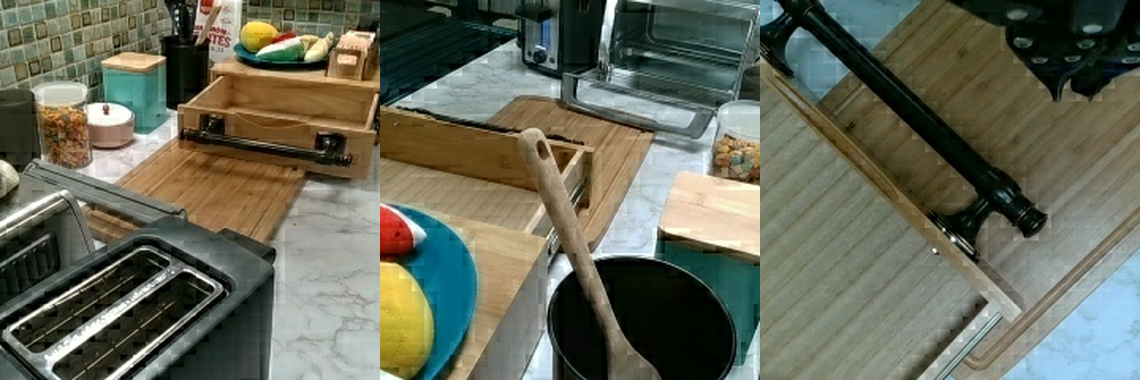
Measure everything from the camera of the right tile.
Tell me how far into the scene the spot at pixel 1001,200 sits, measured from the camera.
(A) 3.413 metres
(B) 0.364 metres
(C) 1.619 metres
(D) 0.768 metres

(B)

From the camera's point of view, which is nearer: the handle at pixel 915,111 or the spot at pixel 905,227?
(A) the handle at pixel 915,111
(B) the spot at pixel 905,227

(A)

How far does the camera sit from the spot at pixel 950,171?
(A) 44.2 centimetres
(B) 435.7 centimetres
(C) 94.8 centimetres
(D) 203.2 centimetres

(A)

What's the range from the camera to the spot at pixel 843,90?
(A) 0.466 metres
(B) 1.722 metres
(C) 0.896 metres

(A)

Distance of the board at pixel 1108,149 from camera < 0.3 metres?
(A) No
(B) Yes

(A)

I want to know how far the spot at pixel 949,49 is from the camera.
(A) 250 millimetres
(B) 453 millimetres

(B)

